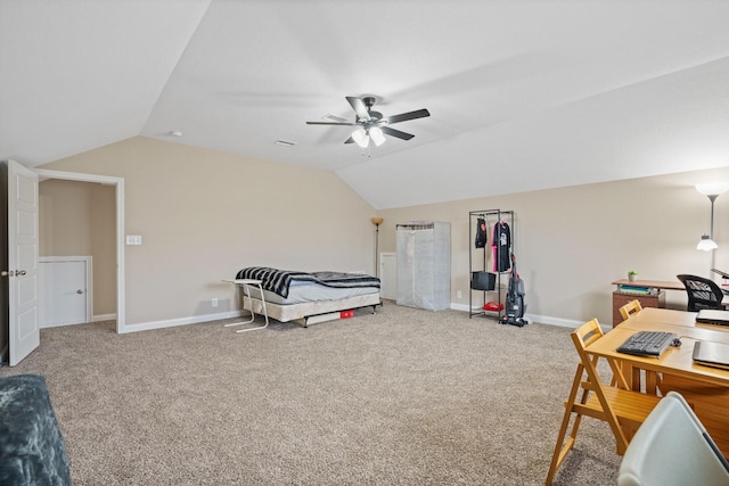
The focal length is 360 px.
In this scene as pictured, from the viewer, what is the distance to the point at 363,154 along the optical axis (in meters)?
5.90

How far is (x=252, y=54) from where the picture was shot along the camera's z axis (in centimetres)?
279

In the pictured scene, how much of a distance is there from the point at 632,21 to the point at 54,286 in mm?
7143

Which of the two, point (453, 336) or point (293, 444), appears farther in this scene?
point (453, 336)

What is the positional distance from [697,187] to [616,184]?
89 cm

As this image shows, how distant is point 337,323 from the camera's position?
5.29 meters

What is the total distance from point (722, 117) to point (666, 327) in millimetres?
2818

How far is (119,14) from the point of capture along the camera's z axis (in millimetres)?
2016

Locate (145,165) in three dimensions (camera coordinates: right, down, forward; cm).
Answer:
(-303, -107, 498)

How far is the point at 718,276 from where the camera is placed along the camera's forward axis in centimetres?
407

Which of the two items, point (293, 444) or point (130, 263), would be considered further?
point (130, 263)

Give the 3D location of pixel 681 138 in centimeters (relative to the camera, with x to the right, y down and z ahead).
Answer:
(337, -111, 383)

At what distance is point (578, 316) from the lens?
5.11m

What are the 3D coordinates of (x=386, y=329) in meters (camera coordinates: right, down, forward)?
(0.31, 1.20, 4.98)

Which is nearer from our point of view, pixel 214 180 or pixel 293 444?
pixel 293 444

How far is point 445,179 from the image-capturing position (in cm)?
611

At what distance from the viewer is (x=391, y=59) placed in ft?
9.46

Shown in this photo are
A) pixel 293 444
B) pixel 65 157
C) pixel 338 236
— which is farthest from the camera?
pixel 338 236

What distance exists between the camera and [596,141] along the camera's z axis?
4250mm

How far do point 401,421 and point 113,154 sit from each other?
4.87m

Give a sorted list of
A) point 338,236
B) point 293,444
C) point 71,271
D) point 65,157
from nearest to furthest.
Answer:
point 293,444 → point 65,157 → point 71,271 → point 338,236

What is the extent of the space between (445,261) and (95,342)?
5.31 meters

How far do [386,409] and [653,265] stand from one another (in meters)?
4.04
